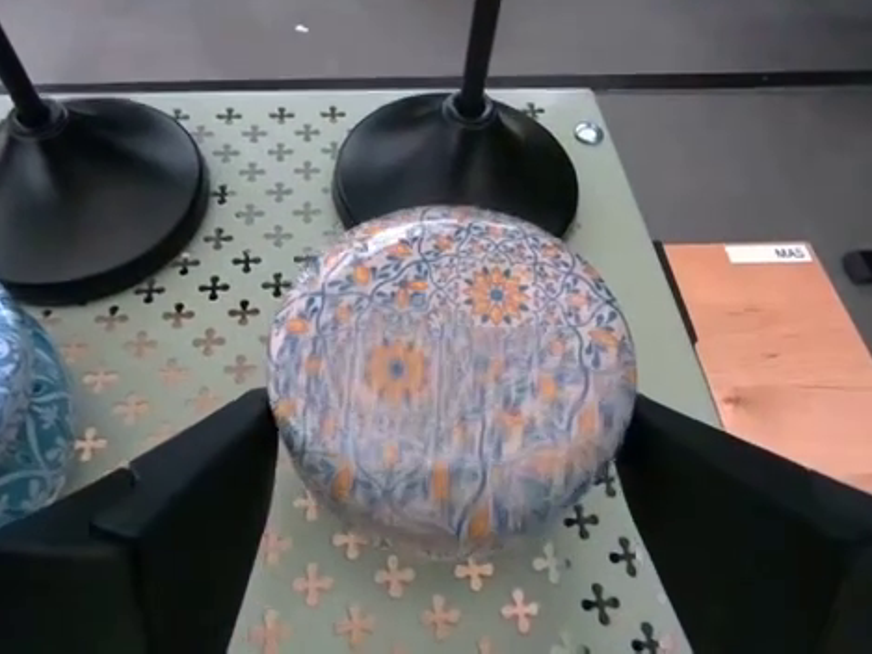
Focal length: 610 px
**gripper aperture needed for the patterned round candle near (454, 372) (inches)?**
2.4 inches

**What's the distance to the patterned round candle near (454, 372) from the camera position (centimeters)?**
10.2 centimeters

